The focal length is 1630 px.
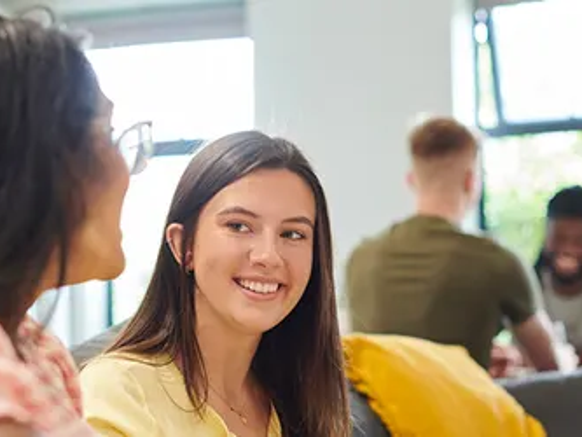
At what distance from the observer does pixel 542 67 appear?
672 cm

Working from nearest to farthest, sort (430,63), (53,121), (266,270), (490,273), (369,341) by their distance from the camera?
1. (53,121)
2. (266,270)
3. (369,341)
4. (490,273)
5. (430,63)

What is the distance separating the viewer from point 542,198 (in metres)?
6.67

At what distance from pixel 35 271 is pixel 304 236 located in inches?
40.3

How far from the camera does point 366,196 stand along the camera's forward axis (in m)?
6.40

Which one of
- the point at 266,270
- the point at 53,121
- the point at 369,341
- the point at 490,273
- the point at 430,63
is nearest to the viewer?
the point at 53,121

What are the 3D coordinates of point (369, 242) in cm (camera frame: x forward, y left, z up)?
(366, -17, -5)

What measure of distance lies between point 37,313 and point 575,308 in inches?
187

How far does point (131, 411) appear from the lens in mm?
1579

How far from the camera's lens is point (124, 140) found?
2.75 ft

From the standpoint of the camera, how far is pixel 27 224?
728 millimetres

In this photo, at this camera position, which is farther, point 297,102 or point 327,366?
point 297,102

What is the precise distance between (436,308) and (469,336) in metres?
0.09

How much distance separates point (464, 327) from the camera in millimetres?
3473

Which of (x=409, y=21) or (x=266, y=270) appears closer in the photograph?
(x=266, y=270)

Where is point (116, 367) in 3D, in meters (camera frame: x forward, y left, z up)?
(1.63, 0.17, -0.15)

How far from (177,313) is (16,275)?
3.39ft

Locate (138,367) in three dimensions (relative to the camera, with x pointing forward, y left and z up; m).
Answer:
(1.66, 0.15, -0.15)

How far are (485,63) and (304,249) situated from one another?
510 cm

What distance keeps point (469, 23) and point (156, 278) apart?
5.03 metres

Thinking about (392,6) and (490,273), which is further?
(392,6)

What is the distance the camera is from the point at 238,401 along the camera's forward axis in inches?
69.6

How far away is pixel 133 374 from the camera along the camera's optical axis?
5.39 ft
